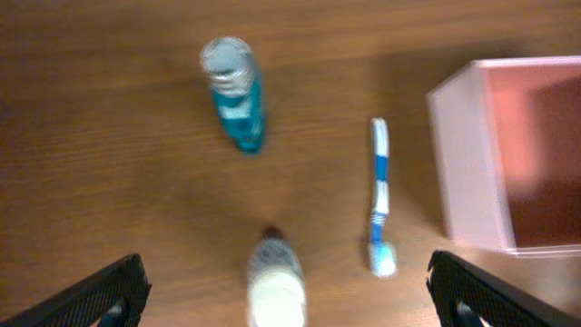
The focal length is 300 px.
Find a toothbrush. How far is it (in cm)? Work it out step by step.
Location: (382, 251)
Edges: (374, 118), (383, 276)
Size in the image = sqrt((383 - 374)^2 + (276 - 118)^2) = 158 px
True size ≈ 19.2 cm
Distance from the camera = focal length * true size / size in the image = 300 * 19.2 / 158 = 36.5 cm
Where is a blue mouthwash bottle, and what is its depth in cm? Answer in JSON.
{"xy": [227, 57], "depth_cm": 19.9}
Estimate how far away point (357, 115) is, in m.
0.38
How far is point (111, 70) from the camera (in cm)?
38.0
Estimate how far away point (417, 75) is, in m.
0.39
